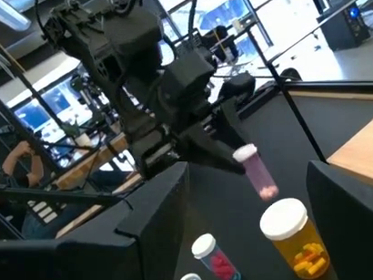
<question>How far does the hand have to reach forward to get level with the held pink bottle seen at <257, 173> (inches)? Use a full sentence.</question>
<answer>Depth-wise, along the approach, the held pink bottle seen at <257, 173> lies in front of the fingers by 7 inches.</answer>
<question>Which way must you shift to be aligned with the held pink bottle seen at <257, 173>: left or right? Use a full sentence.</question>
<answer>In the photo, the held pink bottle seen at <257, 173> is found to the right of the gripper.</answer>
